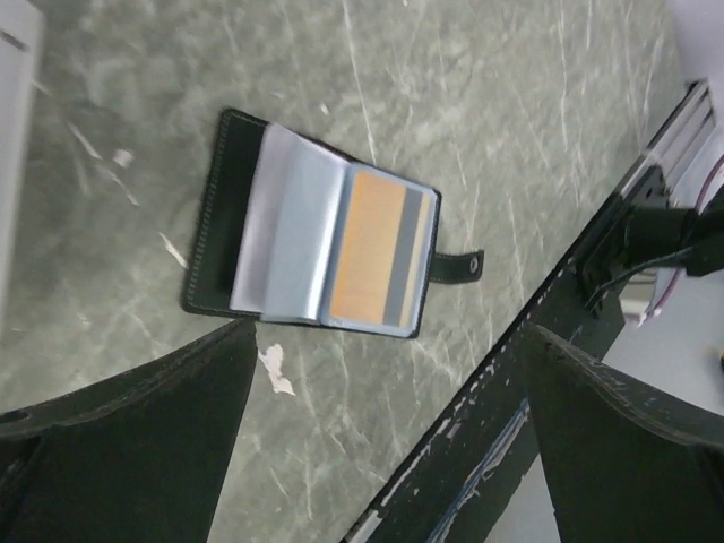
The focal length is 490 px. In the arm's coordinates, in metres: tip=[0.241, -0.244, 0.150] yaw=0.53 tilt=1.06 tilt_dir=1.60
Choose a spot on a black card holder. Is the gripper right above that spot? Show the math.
Black card holder: pixel (216, 243)
Spot straight below the gripper: (242, 306)
Offset right in the picture ≈ -0.007 m
Offset up in the picture ≈ 0.031 m
Picture right, in the arm's axes = (cos(yaw), sin(yaw)) = (cos(0.53), sin(0.53)) = (0.863, 0.506)
Picture up, in the arm's axes = (-sin(yaw), cos(yaw)) = (-0.506, 0.863)
Move = offset right × picture right + offset up × picture up = -0.007 × (0.863, 0.506) + 0.031 × (-0.506, 0.863) = (-0.022, 0.023) m
Target = tip + move = (0.241, -0.244) + (-0.022, 0.023) = (0.219, -0.221) m
Distance to move = √((-0.022)² + 0.023²) = 0.032 m
Lined up (within 0.02 m)? 0.032 ≥ 0.02, so no
